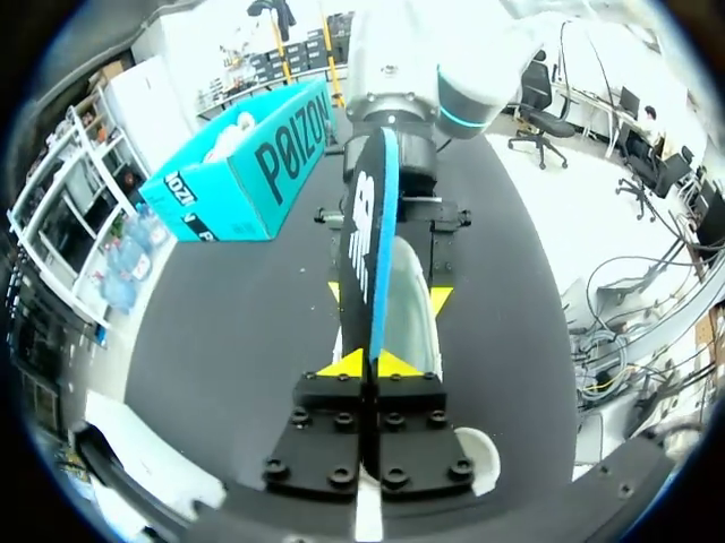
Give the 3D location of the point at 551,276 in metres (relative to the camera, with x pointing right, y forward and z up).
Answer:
(0.255, 0.259, -0.014)

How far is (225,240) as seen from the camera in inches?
14.70

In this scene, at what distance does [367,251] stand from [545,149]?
278.3 cm

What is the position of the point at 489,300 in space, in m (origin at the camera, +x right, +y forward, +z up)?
(0.146, 0.256, -0.040)

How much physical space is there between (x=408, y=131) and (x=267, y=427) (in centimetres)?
32.6

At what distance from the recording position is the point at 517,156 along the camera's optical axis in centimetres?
170.0

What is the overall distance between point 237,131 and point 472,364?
2.042 feet

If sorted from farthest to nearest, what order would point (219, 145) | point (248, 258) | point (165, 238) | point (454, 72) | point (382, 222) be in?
point (165, 238) → point (219, 145) → point (248, 258) → point (454, 72) → point (382, 222)

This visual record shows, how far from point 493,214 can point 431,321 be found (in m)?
0.254

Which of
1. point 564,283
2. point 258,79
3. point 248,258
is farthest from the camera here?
point 258,79

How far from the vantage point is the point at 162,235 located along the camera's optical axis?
1674 millimetres

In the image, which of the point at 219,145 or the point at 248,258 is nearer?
the point at 248,258

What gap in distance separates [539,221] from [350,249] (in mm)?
1625

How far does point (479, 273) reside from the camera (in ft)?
0.913

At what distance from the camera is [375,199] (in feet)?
0.353

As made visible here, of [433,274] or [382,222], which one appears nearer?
[382,222]

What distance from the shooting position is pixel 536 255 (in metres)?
0.281

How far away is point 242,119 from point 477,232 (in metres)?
0.601

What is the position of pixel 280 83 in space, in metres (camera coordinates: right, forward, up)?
(-1.025, 2.061, 2.171)

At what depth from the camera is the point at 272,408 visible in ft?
0.705

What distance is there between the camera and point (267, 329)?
27.2 centimetres

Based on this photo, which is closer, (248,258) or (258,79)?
(248,258)

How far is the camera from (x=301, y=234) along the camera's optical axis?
0.355 metres
